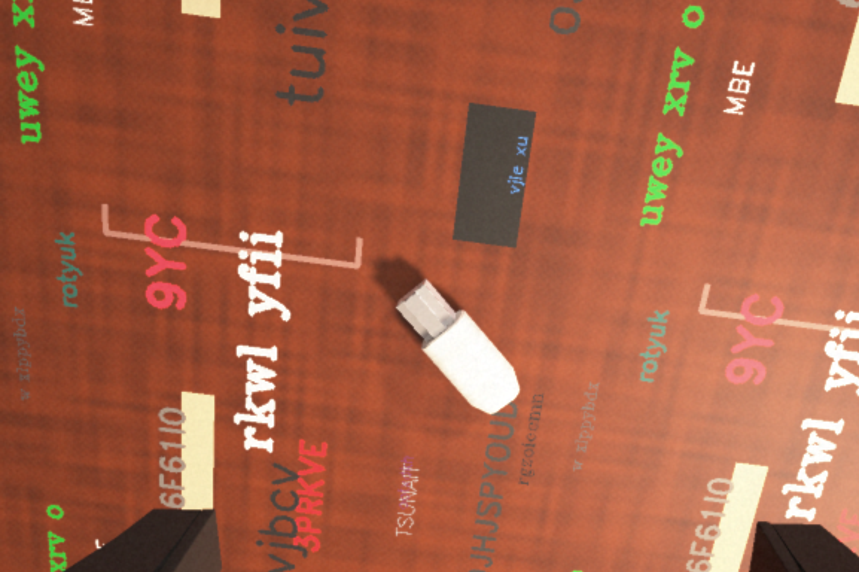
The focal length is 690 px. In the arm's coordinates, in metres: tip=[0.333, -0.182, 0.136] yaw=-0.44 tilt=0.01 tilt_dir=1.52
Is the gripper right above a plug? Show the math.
Plug: pixel (460, 349)
Spot straight below the gripper: (489, 306)
Offset right in the image ≈ -0.009 m
Offset up in the image ≈ -0.010 m
Image right, in the arm's axes = (cos(yaw), sin(yaw)) = (cos(-0.44), sin(-0.44)) = (0.905, -0.426)
Image up, in the arm's axes = (-sin(yaw), cos(yaw)) = (0.426, 0.905)
Move = offset right × image right + offset up × image up = -0.009 × (0.905, -0.426) + (-0.010) × (0.426, 0.905) = (-0.012, -0.005) m
Target = tip + move = (0.333, -0.182) + (-0.012, -0.005) = (0.321, -0.187) m
Length of the move = √((-0.012)² + (-0.005)²) = 0.013 m
Lined up (within 0.02 m)? 0.013 < 0.02, so yes
